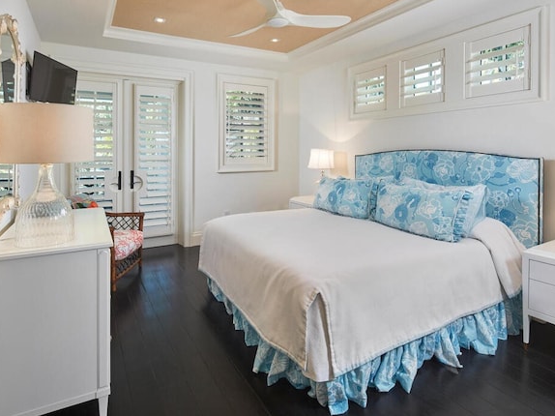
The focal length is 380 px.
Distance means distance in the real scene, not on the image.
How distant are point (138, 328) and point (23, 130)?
5.33 ft

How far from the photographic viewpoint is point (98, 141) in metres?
4.60

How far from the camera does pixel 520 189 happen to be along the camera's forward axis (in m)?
2.88

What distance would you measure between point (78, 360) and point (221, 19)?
10.8 feet

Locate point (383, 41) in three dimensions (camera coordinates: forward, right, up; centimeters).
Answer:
(406, 111, 175)

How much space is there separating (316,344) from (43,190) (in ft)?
4.97

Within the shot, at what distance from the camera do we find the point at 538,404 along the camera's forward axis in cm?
191

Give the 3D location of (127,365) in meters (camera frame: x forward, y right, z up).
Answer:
(2.26, -0.90, -0.94)

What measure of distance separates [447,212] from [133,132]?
12.6ft

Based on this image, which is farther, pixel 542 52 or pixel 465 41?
pixel 465 41

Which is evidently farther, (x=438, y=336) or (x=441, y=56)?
(x=441, y=56)

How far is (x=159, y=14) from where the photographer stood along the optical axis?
3.60 m

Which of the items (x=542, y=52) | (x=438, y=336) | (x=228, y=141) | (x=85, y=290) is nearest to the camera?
(x=85, y=290)

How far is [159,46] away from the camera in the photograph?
434 cm

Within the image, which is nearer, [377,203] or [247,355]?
[247,355]

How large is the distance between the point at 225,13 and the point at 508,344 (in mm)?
3563

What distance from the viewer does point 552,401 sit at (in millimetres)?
1937

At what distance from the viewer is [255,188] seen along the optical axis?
560 cm

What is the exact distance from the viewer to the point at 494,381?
211cm

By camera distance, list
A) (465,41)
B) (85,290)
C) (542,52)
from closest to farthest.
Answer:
(85,290)
(542,52)
(465,41)

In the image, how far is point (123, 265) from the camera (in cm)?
400

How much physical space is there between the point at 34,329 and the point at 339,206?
264 centimetres

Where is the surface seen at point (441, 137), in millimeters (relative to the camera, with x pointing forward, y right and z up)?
(3628, 1540, 658)
